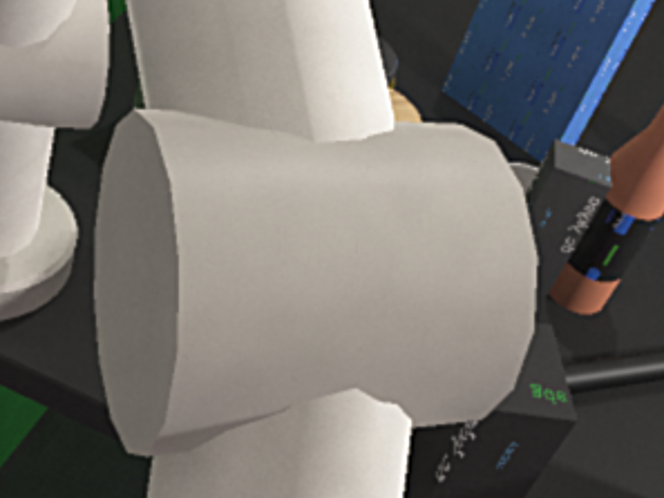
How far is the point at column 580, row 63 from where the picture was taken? 100.4 centimetres
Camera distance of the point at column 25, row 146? 68.5 centimetres
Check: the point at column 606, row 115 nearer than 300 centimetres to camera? yes
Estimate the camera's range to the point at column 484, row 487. 69.8 centimetres
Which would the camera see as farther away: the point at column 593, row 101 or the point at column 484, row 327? the point at column 593, row 101
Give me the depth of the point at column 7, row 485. 150.3 centimetres
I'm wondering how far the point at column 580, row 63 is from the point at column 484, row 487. 47.1 centimetres
